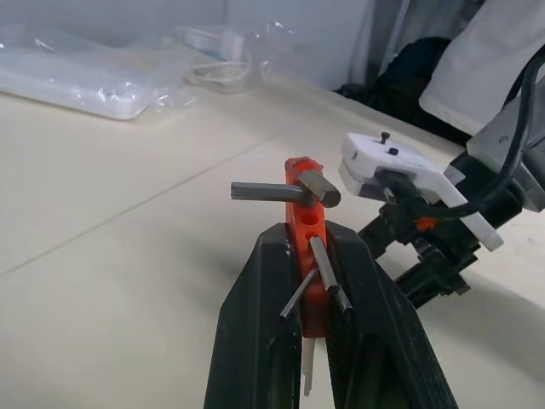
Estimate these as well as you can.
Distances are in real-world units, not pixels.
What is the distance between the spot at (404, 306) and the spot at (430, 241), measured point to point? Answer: 14.6 cm
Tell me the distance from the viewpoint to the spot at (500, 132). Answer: 20.0 cm
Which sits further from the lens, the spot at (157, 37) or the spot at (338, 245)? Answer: The spot at (157, 37)
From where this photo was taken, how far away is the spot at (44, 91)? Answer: 38.2 cm
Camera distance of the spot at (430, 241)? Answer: 19.5 cm
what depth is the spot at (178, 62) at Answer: 51.6 cm
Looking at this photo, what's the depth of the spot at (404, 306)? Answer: 6.5 cm
